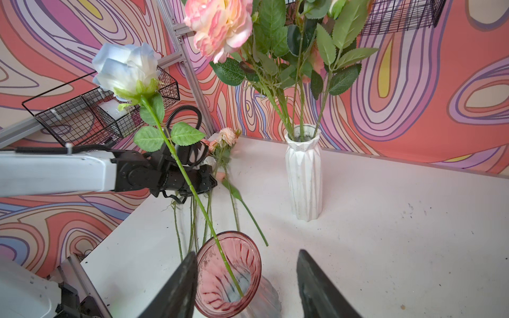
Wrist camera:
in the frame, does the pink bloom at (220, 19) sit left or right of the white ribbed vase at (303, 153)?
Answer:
Left
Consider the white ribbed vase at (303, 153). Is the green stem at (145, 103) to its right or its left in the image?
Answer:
Left
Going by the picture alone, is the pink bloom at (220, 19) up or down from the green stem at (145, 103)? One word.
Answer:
Up
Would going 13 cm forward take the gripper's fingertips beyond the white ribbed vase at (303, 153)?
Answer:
No
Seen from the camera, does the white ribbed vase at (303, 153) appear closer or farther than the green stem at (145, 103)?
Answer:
Farther
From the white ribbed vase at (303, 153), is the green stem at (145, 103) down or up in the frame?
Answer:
Up
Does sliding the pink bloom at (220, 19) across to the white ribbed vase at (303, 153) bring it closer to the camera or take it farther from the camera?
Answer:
Farther
